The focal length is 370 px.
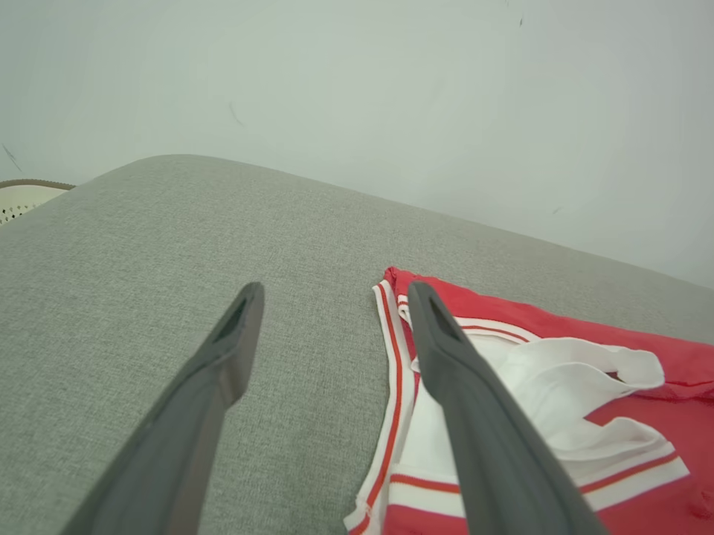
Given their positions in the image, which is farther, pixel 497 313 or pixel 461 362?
pixel 497 313

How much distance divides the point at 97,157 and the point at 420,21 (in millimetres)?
585

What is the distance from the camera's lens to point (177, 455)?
2.32 inches

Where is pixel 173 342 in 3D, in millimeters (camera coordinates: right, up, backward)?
(-103, -42, -197)

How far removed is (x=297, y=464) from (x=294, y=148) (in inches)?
20.43

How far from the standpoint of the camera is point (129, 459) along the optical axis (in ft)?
0.183

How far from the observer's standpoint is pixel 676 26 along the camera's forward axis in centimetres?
49.1

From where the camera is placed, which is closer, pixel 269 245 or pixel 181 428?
pixel 181 428

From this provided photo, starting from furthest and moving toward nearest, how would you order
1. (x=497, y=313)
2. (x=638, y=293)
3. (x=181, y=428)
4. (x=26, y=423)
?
(x=638, y=293) > (x=497, y=313) > (x=26, y=423) > (x=181, y=428)

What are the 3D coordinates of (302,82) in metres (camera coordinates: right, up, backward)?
(-0.084, 0.283, -0.542)

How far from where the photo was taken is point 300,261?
0.921 ft

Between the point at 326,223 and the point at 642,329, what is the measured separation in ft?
0.947

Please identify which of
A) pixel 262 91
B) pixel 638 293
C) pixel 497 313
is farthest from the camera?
pixel 262 91

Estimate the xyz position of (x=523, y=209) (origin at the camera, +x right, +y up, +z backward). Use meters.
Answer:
(0.278, 0.099, -0.629)

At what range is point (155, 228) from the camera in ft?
0.914

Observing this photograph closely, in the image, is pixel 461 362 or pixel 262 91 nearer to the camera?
pixel 461 362

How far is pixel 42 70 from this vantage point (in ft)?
1.756

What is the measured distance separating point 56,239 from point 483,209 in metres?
0.587

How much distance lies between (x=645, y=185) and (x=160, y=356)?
0.725 meters

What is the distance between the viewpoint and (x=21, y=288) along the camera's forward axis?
20.5 cm

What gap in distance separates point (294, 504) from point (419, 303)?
4.65 inches

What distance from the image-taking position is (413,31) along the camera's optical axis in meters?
0.506

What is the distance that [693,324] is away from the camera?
365mm
